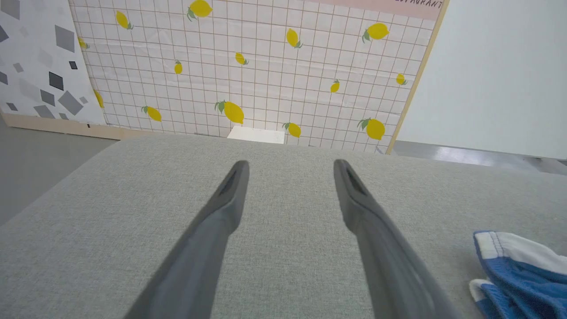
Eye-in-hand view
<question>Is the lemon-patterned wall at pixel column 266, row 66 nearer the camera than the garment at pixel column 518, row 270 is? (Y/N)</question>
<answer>N</answer>
